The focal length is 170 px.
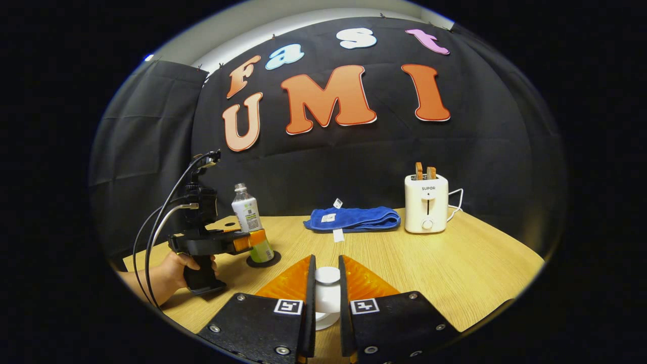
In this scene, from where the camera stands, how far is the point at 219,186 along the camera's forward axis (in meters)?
0.758

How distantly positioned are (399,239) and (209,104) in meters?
1.301

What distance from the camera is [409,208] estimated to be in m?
0.350

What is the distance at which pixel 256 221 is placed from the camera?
301 millimetres

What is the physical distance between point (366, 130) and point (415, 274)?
49.4cm

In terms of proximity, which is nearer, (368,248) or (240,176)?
(368,248)

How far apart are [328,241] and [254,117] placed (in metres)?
0.656

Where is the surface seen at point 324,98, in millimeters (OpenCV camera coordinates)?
(1, -370, 521)

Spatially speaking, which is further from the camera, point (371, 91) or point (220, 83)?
point (220, 83)

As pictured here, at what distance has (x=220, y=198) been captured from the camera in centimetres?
77.1

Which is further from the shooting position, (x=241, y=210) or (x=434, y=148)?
(x=434, y=148)

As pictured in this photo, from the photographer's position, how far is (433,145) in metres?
0.450

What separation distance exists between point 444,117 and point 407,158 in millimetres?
240

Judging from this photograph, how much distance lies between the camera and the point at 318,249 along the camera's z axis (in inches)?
13.85

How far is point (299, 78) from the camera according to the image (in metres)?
0.536

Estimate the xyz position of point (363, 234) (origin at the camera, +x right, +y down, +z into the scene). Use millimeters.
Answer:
(105, 147, 405)

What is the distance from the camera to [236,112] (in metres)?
0.665

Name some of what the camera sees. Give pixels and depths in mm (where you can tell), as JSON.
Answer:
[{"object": "folded blue cloth", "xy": [354, 218], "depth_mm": 468}, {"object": "coaster", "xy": [265, 264], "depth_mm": 289}, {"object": "white teacup lid", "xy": [327, 277]}, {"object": "white toaster", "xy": [427, 202], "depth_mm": 313}, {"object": "wooden table", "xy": [455, 273]}]
